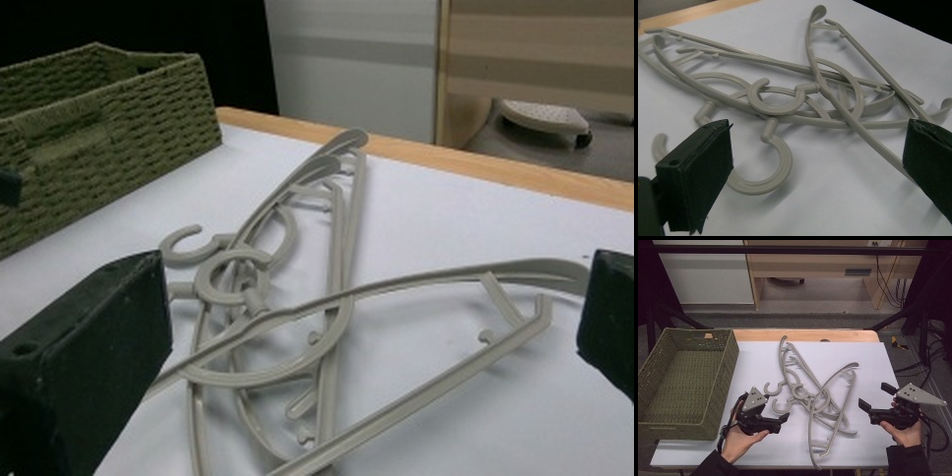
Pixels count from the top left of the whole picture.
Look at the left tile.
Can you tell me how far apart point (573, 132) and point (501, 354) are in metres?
1.747

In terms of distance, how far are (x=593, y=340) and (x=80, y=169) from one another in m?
0.502

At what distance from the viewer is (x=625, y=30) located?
110.2cm

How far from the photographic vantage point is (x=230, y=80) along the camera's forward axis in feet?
5.164

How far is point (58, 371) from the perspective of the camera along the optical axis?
0.197ft

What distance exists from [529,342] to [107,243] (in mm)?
391

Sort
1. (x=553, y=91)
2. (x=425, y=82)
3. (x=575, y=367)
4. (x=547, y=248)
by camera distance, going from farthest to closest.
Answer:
(x=425, y=82) → (x=553, y=91) → (x=547, y=248) → (x=575, y=367)

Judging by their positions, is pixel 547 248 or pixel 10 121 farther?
pixel 10 121

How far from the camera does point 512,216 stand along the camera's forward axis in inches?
15.39

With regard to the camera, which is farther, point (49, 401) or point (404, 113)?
point (404, 113)

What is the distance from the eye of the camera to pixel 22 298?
38.4 centimetres

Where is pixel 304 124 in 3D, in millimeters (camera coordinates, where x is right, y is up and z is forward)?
(-19, 171, 647)

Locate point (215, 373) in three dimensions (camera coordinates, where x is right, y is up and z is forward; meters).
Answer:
(-0.064, -0.086, 0.274)

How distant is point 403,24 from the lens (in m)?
1.416

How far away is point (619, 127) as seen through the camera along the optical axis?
1758mm

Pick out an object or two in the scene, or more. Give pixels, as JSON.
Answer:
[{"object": "hangers", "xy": [329, 298]}]

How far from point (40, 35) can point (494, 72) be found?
1.278m

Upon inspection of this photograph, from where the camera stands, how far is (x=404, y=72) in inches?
58.80
